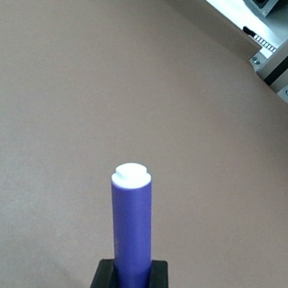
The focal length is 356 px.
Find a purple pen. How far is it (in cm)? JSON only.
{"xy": [131, 231], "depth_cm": 13.8}
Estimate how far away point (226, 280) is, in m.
0.311
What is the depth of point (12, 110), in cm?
31.6
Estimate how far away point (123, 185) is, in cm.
13.3
